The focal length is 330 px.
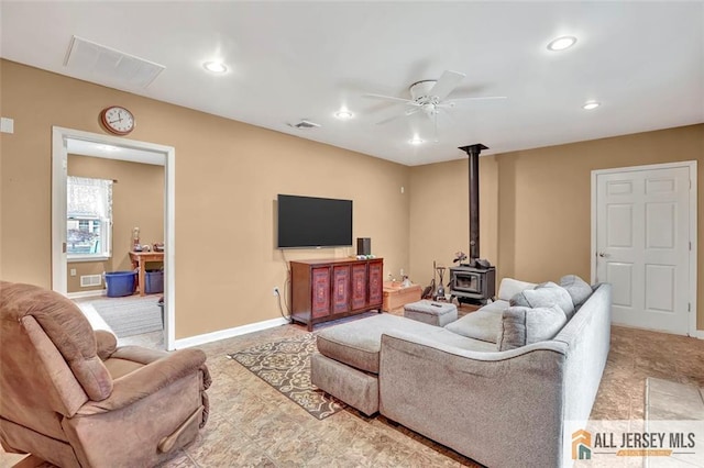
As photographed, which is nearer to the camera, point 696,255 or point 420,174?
point 696,255

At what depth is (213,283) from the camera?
12.6 ft

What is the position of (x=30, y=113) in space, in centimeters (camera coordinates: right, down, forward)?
(-267, -100, 273)

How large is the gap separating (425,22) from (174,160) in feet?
9.24

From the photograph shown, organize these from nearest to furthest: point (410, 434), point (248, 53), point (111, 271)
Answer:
1. point (410, 434)
2. point (248, 53)
3. point (111, 271)

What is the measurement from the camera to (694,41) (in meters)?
2.31

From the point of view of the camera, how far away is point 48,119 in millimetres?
2816

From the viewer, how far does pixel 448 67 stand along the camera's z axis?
8.82ft

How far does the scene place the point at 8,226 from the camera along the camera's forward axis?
8.64 feet

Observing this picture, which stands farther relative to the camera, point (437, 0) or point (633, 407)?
point (633, 407)

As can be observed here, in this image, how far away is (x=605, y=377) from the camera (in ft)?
9.62

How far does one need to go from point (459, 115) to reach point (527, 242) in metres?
2.68

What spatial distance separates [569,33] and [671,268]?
3763 mm

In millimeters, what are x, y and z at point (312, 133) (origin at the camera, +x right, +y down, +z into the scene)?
(-545, -1405, 4594)

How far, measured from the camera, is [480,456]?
1.73m

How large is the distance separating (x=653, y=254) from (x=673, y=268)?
258 mm

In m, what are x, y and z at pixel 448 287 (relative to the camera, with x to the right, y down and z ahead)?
(1.72, 0.95, 5.87)

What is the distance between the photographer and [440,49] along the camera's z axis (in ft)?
7.97

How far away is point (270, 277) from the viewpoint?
441 centimetres

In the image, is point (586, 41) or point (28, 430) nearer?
point (28, 430)

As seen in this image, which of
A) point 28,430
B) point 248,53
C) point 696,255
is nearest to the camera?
point 28,430

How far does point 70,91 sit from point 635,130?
250 inches

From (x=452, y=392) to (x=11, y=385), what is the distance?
216 cm
